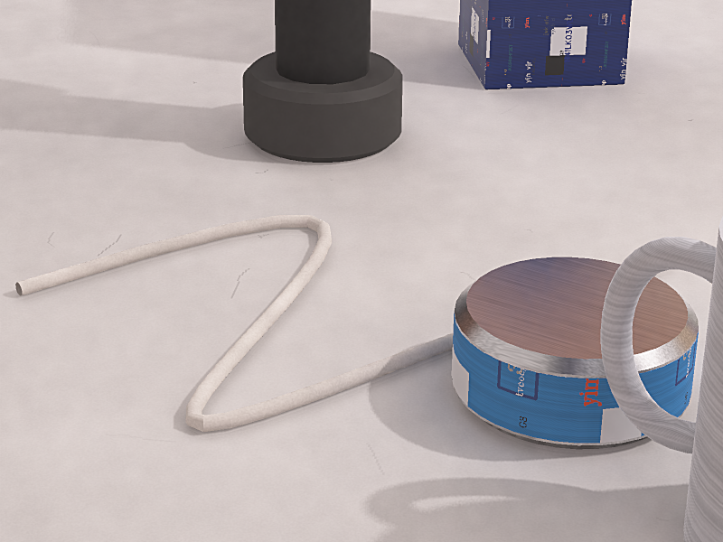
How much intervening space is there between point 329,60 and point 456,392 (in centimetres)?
24.4

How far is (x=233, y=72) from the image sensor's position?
88.4cm

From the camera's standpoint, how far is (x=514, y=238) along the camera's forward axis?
2.283 feet

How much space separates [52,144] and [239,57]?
0.156 m

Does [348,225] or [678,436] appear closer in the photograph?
[678,436]

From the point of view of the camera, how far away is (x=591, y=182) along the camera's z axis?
0.751 meters

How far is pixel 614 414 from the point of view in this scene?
53.5 centimetres

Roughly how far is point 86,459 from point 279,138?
0.266 metres

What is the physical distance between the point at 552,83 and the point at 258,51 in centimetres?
17.1

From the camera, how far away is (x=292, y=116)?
0.758m

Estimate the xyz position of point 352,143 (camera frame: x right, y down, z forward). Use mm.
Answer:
(-4, -61, 764)

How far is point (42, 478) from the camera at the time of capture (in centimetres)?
52.7

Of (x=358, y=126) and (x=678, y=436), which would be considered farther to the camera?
(x=358, y=126)

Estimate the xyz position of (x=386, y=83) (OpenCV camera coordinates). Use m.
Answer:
(0.012, -0.089, 0.770)

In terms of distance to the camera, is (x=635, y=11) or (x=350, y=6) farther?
(x=635, y=11)

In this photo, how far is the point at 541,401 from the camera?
535 mm

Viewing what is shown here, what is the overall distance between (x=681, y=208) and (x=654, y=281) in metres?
0.153

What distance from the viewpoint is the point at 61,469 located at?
1.744ft

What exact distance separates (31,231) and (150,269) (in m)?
0.066

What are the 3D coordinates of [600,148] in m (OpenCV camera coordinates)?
(0.117, -0.060, 0.789)

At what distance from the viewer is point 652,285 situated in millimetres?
578

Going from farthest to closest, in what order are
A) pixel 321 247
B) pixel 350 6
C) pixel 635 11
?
1. pixel 635 11
2. pixel 350 6
3. pixel 321 247

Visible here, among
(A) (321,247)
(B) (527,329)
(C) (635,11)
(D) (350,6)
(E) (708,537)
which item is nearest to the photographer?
(E) (708,537)
